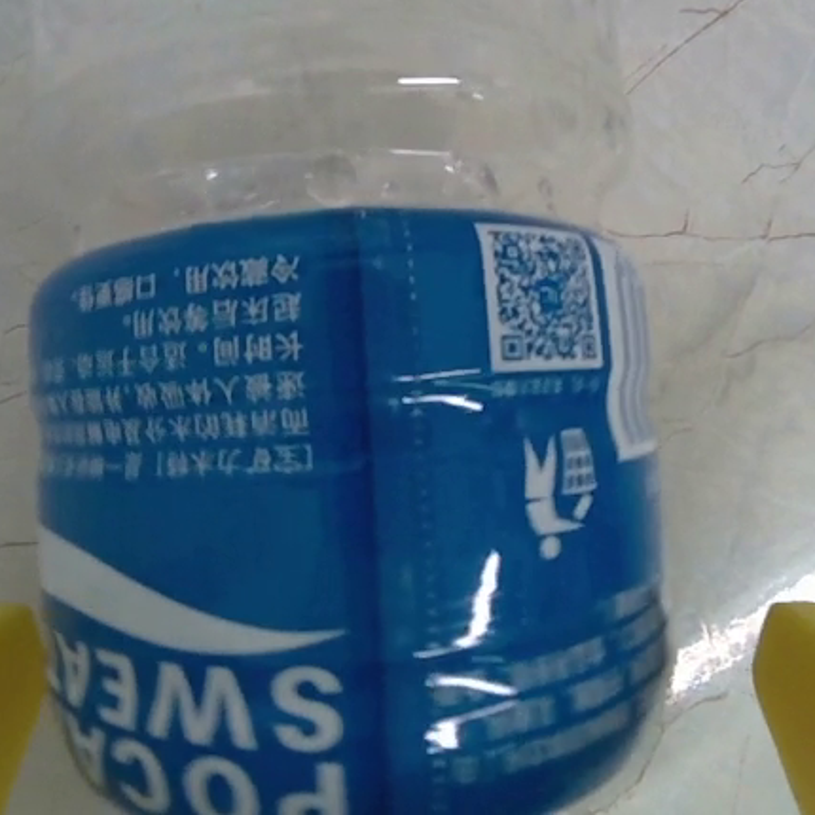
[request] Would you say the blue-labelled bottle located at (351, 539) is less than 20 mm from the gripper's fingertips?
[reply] No.
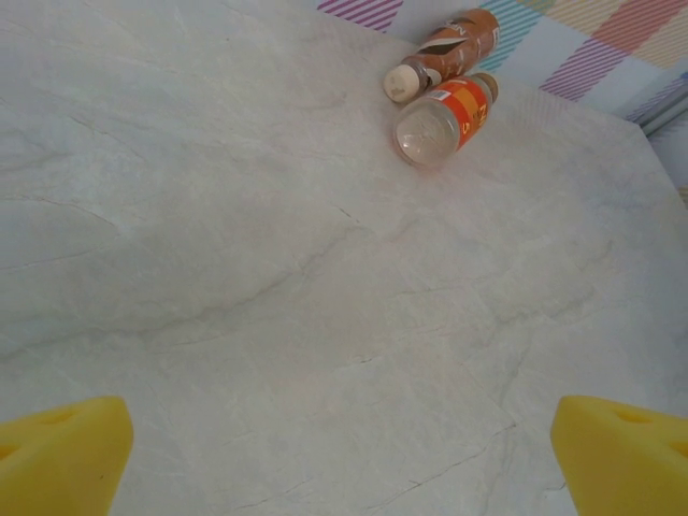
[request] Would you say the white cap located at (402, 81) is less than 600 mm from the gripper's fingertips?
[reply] Yes.
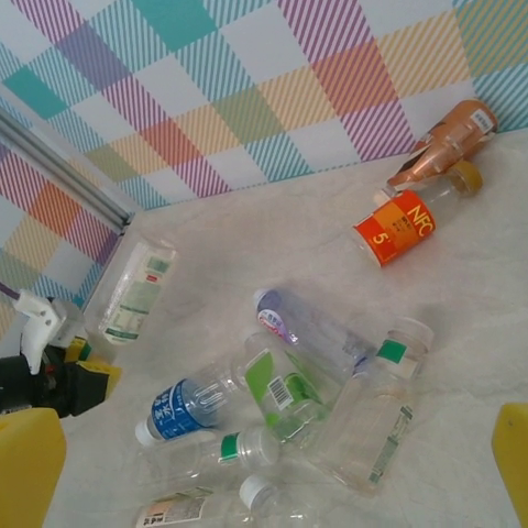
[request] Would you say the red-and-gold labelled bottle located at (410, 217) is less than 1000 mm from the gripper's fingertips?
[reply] Yes.
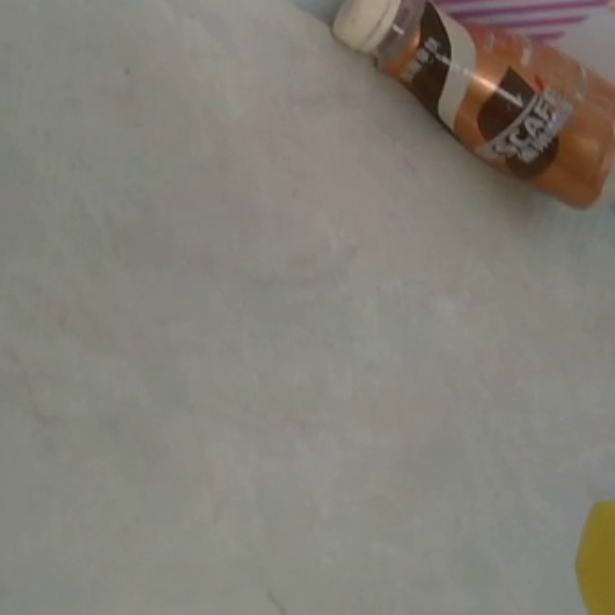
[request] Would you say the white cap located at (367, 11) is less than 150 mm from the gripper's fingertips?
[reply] No.
